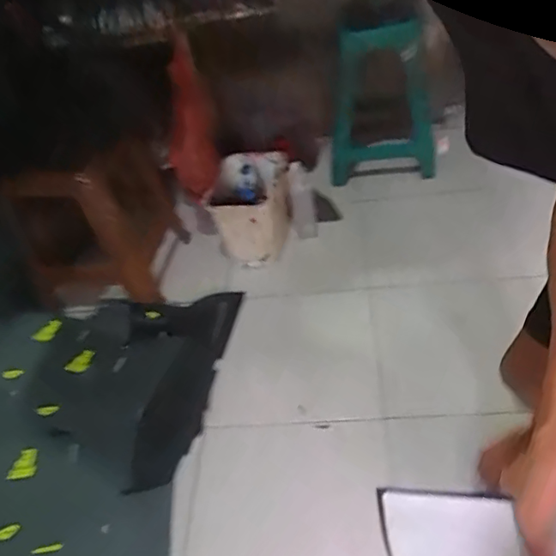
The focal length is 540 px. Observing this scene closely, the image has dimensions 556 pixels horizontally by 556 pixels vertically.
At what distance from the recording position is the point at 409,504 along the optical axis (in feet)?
1.865

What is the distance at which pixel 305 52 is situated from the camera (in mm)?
1806

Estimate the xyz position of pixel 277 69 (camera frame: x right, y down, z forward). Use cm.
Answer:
(-0.1, -67.6, 174.2)

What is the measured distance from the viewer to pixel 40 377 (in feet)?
4.251

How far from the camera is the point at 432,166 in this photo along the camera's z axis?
1.642 metres

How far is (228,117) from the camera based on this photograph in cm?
161.4

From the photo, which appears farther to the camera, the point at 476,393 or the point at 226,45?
the point at 226,45

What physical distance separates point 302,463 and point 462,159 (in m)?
0.955

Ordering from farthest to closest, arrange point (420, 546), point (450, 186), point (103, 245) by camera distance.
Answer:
point (450, 186) > point (103, 245) > point (420, 546)

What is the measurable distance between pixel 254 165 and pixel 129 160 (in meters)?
0.337

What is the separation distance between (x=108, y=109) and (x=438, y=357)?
100.2 cm

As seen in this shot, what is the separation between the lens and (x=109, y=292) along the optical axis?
1402 millimetres

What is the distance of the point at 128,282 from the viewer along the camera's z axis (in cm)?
144.4

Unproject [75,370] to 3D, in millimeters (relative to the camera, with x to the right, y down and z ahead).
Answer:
(-489, 222, 1297)

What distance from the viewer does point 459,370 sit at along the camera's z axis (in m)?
1.182

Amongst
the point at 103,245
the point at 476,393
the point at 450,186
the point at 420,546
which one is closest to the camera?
the point at 420,546

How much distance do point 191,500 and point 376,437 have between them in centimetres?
38.5

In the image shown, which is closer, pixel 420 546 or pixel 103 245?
pixel 420 546

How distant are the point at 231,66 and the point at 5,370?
3.486ft

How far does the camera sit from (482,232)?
1.378 m

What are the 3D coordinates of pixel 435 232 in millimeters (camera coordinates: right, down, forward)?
(415, -119, 1420)

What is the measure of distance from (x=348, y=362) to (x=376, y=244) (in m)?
0.374

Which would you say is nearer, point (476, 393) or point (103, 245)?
point (476, 393)
